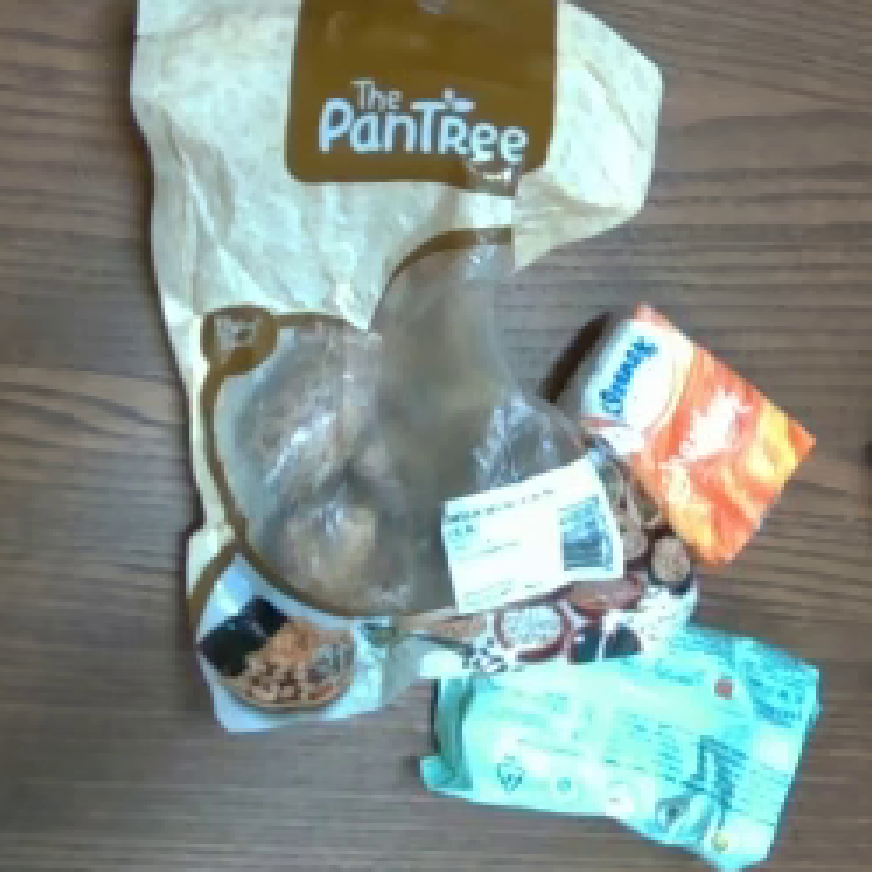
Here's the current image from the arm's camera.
Question: Locate the white barcode label in 3D relative to the camera. Output x, y, z in mm, where the axes are x forward, y right, z down.
Answer: (309, 32, 15)

Question: Roughly where is the tan Pantree pouch relative to the camera, in mm? Use x forward, y right, z down for the axes and give x, y, z.
Answer: (286, -4, -92)

